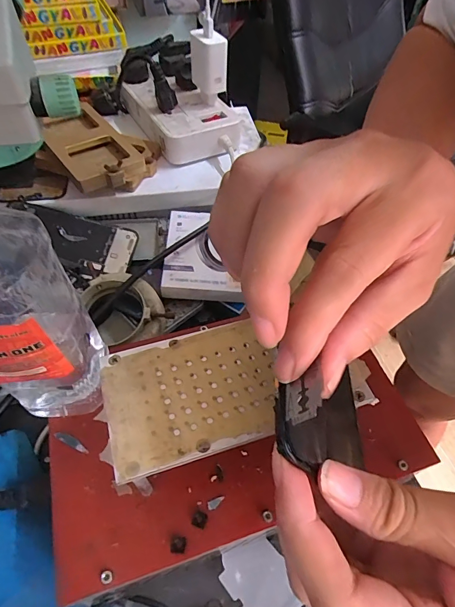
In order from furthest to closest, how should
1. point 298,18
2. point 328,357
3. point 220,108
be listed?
point 298,18 > point 220,108 > point 328,357

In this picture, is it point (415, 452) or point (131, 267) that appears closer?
point (415, 452)

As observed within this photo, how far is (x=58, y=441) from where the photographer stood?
0.878 ft

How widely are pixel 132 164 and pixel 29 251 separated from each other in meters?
0.279

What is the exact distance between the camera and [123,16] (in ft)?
3.266

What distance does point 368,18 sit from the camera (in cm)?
104.9

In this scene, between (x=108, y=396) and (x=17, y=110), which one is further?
(x=17, y=110)

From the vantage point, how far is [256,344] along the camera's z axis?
256 mm

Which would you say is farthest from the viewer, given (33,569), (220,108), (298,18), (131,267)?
(298,18)

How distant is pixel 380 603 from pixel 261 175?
5.98 inches

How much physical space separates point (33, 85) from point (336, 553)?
37.7 cm

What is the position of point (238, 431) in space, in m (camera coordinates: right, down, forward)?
(0.006, 0.075, 0.221)

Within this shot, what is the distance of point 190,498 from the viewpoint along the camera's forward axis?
24.8 centimetres

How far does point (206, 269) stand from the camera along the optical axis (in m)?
0.398

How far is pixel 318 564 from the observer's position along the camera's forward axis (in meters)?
0.134

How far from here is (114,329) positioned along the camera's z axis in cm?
39.3

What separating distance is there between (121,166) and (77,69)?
0.903 ft

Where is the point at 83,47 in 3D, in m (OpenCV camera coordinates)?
(-0.216, -0.382, 0.564)

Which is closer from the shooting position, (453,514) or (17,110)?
(453,514)

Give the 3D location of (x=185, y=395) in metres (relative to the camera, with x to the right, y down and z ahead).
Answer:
(-0.026, 0.057, 0.233)

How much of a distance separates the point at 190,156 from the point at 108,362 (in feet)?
1.020

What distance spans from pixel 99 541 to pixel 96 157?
398 millimetres

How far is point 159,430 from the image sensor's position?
0.219m
